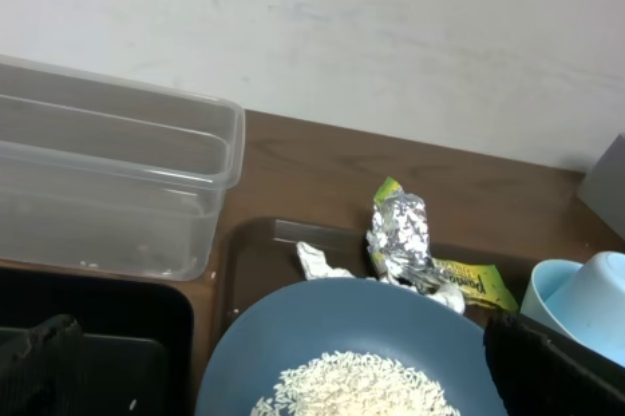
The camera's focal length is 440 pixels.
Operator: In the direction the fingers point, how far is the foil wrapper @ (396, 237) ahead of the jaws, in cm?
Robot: roughly 23.7cm
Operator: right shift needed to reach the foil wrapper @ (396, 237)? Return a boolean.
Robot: true
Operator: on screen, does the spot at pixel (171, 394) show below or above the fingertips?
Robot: below
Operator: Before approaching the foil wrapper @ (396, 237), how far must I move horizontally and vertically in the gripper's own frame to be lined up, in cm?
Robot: 9.5cm right, 12.9cm down
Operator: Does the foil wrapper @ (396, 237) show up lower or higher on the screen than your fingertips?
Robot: higher
